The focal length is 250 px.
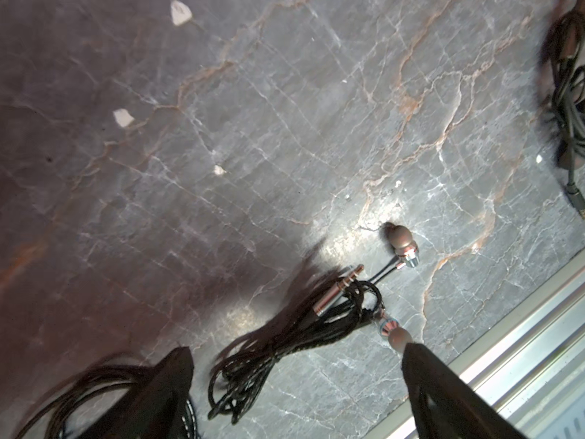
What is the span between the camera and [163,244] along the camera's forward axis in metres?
0.12

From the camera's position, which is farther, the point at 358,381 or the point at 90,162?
the point at 358,381

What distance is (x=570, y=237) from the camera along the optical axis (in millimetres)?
168

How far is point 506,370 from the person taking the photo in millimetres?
172

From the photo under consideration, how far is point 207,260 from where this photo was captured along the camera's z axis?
123 millimetres

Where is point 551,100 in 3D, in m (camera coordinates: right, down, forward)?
(0.163, -0.070, 0.150)

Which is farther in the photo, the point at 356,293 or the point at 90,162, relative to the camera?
the point at 356,293

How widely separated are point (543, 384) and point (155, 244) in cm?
27.9

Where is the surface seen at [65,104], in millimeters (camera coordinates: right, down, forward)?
(-93, -44, 103)

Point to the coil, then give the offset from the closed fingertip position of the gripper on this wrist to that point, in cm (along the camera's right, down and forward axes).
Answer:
(83, 394), offset (-10.0, 2.7, 2.3)

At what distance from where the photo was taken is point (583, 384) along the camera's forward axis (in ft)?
0.61

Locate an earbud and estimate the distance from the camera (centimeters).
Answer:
(398, 338), 13.0 centimeters

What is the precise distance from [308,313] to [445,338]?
0.10 m

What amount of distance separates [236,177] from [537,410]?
10.51 inches

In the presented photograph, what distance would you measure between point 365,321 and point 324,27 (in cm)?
14.7

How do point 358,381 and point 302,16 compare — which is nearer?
point 302,16

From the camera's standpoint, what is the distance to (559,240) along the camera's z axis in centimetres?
16.7

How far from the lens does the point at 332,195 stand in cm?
13.1

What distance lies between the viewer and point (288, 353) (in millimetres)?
135
